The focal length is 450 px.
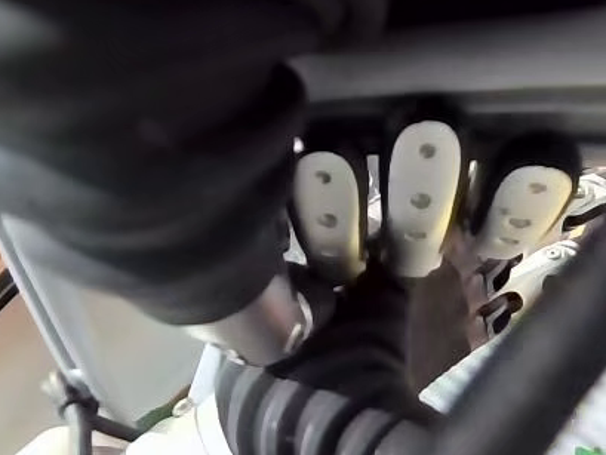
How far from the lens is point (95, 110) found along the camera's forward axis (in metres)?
0.05

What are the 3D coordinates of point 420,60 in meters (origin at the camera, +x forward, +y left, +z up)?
(0.073, -0.019, 0.026)

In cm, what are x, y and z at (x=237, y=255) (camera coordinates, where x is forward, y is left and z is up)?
(7.2, 1.0, -0.5)

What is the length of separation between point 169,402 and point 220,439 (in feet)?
0.17

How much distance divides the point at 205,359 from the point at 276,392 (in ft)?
0.13

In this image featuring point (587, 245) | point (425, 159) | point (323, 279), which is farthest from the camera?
point (323, 279)

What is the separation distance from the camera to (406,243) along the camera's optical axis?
0.314 feet

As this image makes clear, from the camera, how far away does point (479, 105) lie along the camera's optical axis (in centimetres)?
7.5

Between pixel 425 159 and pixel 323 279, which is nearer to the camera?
pixel 425 159

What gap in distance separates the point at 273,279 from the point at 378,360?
45mm

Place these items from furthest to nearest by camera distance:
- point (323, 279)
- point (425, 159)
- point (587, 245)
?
1. point (323, 279)
2. point (425, 159)
3. point (587, 245)

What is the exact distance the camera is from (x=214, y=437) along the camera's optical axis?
13.5 centimetres

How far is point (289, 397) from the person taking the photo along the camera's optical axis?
11.2 cm

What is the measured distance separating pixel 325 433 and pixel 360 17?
88mm

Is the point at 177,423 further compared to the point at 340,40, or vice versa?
the point at 177,423

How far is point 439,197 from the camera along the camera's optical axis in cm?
8.4

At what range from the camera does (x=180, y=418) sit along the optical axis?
14.6cm

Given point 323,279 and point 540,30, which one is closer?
point 540,30

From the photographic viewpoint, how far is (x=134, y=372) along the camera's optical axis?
0.17m

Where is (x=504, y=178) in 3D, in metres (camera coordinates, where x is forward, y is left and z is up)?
(0.078, -0.036, 0.009)

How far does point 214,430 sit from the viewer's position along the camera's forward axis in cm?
13.6

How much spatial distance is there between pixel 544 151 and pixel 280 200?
45mm

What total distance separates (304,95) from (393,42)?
0.02 metres
